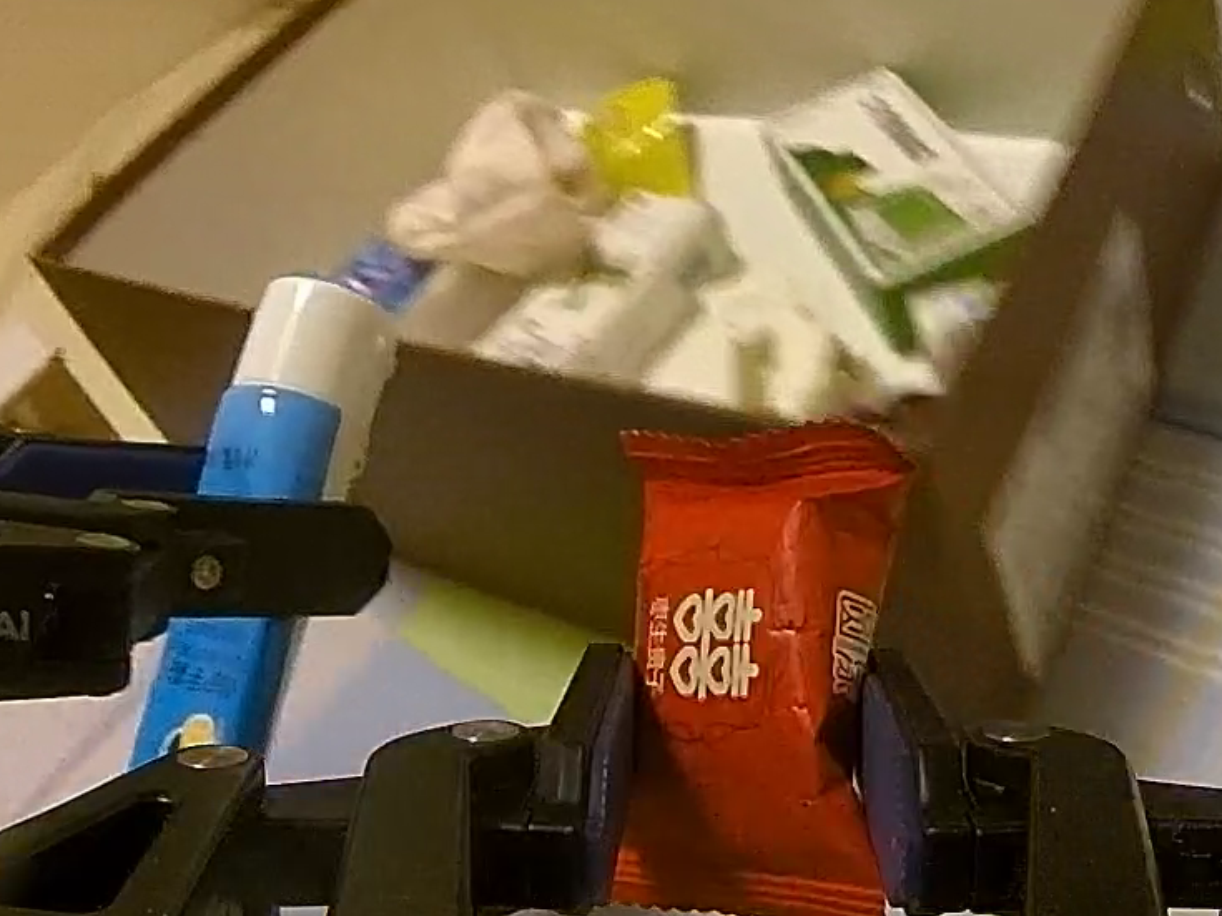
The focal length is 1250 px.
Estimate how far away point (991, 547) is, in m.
0.250
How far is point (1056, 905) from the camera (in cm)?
7.2
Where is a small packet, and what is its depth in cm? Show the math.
Position in the image: (768, 532)
Edge pixels: (745, 915), (768, 433)
Apparent size = sqrt((768 - 745)**2 + (915 - 433)**2) = 483 px
Actual size ~ 5.6 cm
Distance = focal length * actual size / apparent size = 1250 * 5.6 / 483 = 14.5 cm
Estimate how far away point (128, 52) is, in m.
1.618
